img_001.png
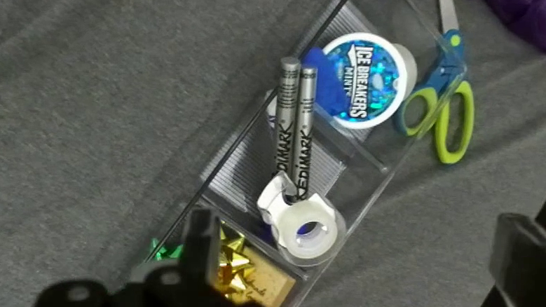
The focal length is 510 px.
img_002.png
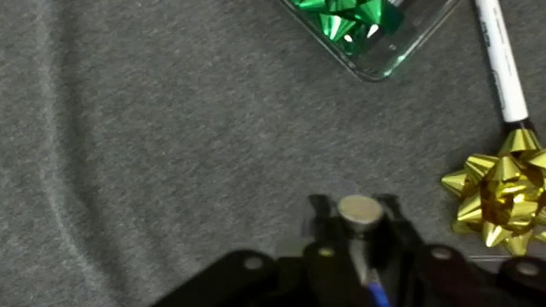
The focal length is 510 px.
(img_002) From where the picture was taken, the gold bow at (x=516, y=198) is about 28.3 centimetres away.
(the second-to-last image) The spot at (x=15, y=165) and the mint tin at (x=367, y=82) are 28.7 centimetres apart.
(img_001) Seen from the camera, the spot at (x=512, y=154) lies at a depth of 56.4 centimetres.
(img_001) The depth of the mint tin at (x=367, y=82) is 44.1 centimetres.
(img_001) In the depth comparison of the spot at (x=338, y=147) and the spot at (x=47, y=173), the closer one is the spot at (x=47, y=173).
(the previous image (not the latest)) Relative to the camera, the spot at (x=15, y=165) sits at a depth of 37.9 centimetres.
